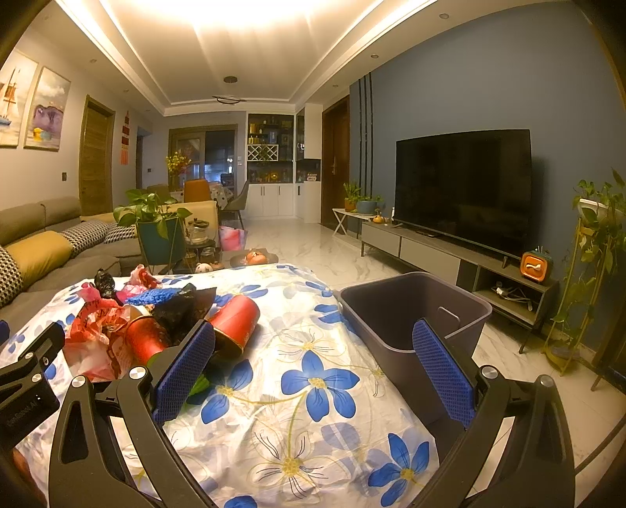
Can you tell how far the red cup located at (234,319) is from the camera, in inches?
12.6 in from the camera.
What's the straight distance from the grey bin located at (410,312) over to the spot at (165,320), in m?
Around 0.490 m, point to point.
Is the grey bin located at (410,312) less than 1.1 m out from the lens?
Yes.
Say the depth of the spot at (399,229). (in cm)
220.6 cm, roughly.
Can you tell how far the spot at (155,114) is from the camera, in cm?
343.7 cm or so.
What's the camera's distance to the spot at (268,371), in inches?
Maybe 11.1 in.
